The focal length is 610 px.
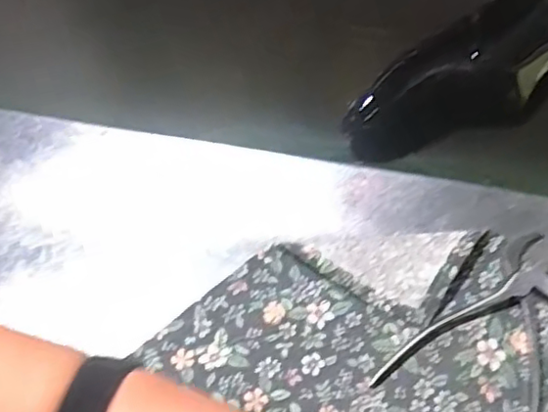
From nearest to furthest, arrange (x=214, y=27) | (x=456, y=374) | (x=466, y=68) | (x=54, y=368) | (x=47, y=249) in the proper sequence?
(x=54, y=368)
(x=456, y=374)
(x=47, y=249)
(x=466, y=68)
(x=214, y=27)

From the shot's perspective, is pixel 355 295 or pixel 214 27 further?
pixel 214 27

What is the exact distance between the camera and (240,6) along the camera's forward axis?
0.92 metres

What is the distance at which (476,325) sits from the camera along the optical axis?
47.7 cm

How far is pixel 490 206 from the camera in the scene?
1.706 ft

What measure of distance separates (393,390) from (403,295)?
0.243 feet

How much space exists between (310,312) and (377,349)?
58mm

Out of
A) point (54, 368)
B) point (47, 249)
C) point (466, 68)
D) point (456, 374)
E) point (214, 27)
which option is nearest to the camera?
point (54, 368)

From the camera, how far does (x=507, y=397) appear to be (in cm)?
44.7

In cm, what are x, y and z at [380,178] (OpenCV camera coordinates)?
(9.4, -2.4, 53.9)

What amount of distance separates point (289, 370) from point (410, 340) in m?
0.10

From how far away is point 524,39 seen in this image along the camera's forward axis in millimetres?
587

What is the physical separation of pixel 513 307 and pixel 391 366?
0.11 m

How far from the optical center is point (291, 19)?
0.89 m

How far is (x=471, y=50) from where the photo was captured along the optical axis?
57.2 centimetres

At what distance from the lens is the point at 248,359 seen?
466mm

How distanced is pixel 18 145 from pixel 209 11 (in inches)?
19.24

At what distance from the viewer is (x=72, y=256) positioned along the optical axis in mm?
520

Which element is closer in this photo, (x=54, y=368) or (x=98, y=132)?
(x=54, y=368)

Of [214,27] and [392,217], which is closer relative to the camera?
[392,217]

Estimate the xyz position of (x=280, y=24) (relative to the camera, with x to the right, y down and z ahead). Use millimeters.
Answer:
(10, -271, 906)

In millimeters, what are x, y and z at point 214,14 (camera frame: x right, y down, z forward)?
(-94, -305, 966)

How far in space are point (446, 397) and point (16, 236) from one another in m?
0.37
